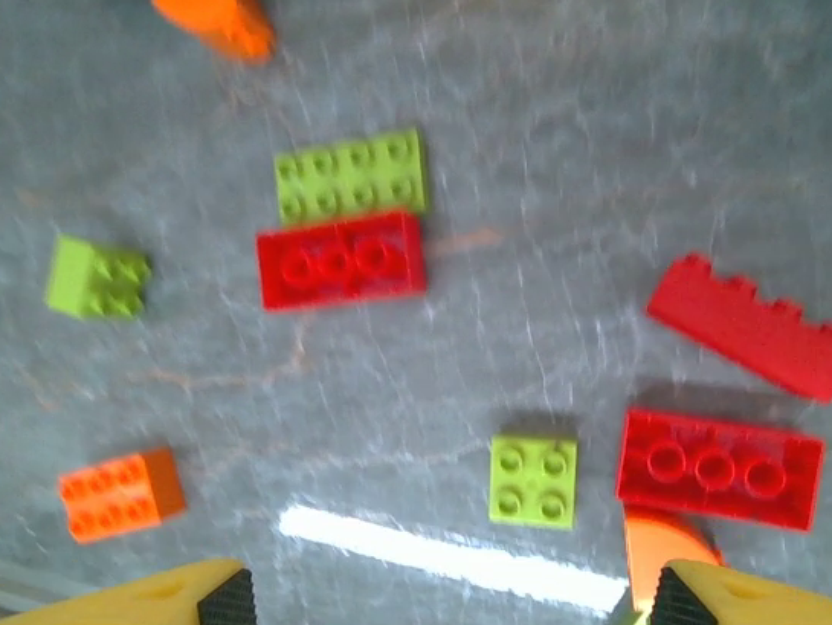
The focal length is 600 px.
Looking down the gripper's axis, the fingertips are behind the green slab @ (x=96, y=281) by 0.174 m.
In the pointing direction, the distance still to close between the jaws and the green brick @ (x=533, y=469) is 0.113 m.
From the hand's current position, the green slab @ (x=96, y=281) is to the left.
